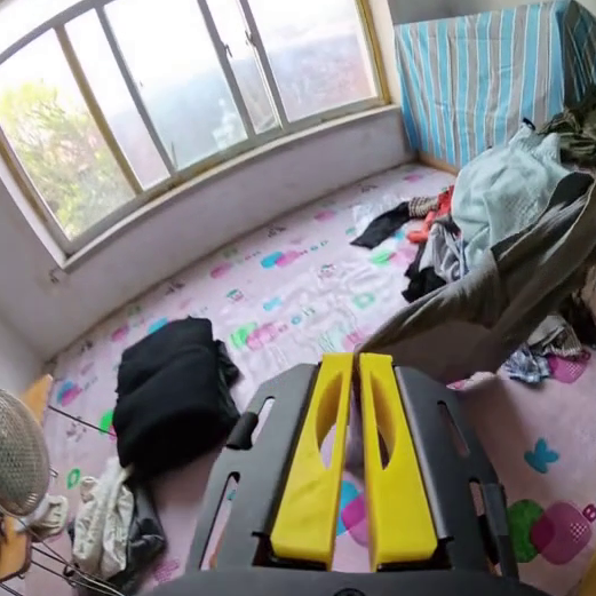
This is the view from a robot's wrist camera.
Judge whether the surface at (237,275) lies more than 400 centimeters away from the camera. Nope
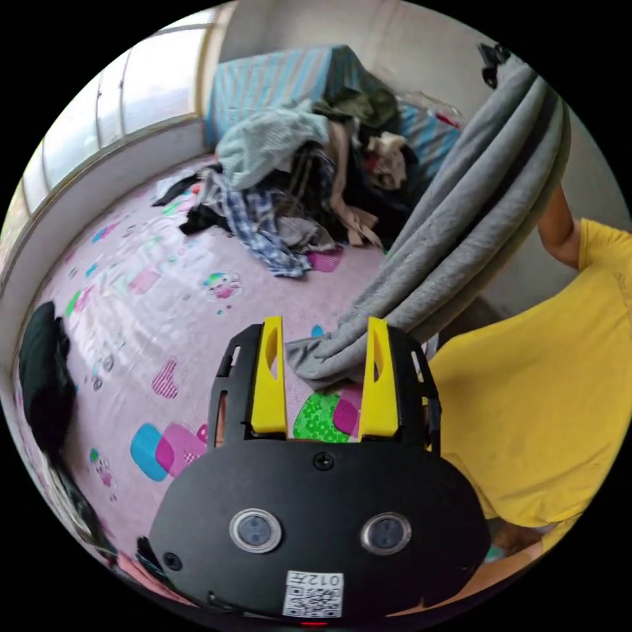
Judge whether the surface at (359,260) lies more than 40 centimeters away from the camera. Yep
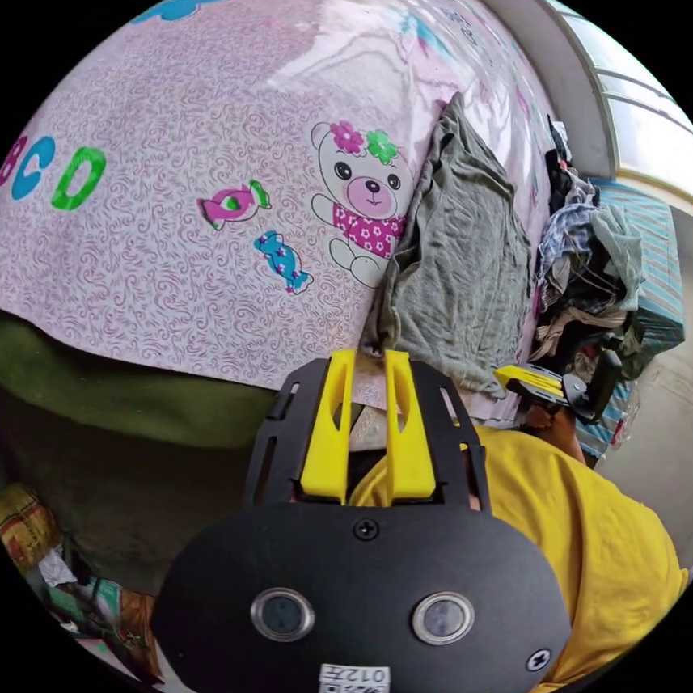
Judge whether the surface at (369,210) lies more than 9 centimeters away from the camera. Yep
